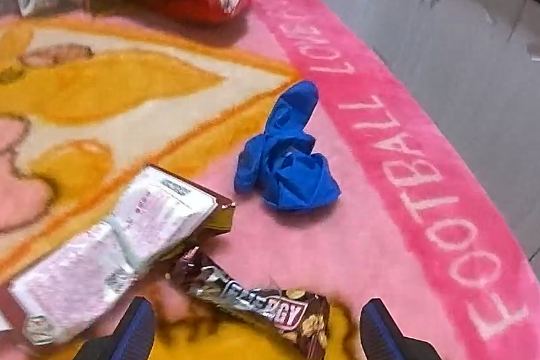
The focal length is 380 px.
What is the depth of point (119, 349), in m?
0.090
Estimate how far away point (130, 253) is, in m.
0.166
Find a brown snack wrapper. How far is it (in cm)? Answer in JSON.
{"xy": [296, 316], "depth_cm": 16.7}
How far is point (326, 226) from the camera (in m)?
0.221
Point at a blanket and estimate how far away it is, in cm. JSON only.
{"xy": [19, 129], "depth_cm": 24.1}
